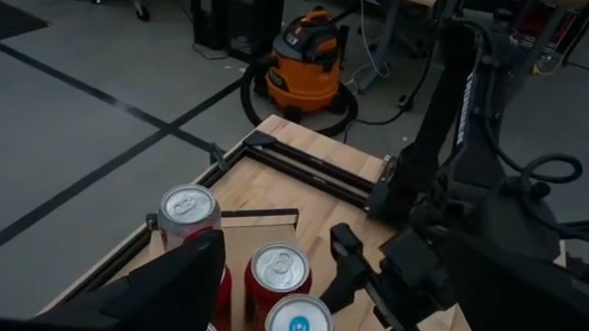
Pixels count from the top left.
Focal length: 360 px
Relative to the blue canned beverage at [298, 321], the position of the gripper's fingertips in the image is higher.
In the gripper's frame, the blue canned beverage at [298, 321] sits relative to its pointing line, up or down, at 14.3cm down.
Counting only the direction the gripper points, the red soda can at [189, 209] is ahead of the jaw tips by 24.3cm.
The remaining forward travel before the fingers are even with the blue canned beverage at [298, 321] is 13.7cm.
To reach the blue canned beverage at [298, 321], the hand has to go left.
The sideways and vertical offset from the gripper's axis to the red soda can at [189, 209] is 13.0cm to the left and 9.3cm down.
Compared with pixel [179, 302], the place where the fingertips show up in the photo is higher.
